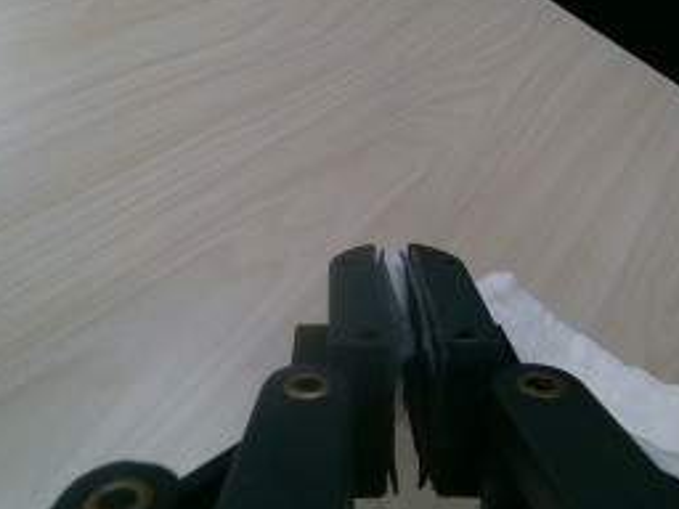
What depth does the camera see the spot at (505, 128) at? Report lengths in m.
0.381 metres
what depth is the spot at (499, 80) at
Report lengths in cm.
41.5 centimetres
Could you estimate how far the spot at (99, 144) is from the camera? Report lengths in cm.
26.4 centimetres
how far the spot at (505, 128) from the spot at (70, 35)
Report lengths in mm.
265 millimetres
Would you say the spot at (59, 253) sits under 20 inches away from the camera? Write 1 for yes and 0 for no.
1
